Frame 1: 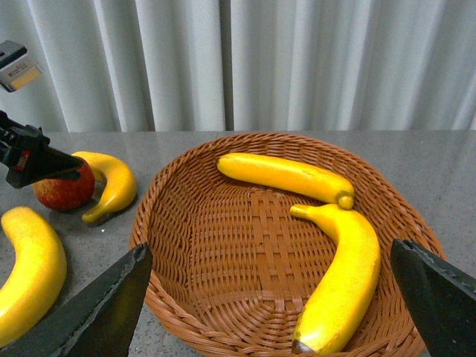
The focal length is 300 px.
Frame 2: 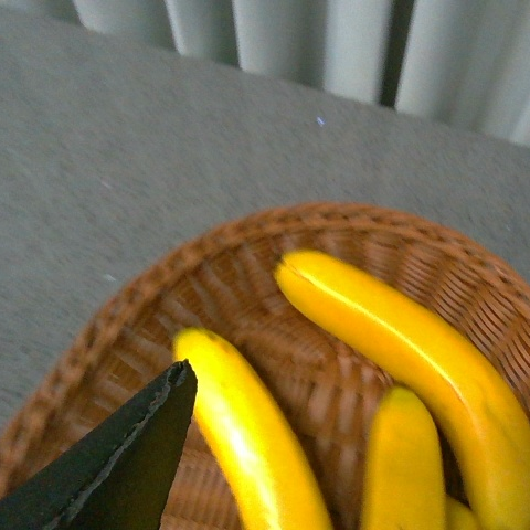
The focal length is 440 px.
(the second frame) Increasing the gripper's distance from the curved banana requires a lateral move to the left.
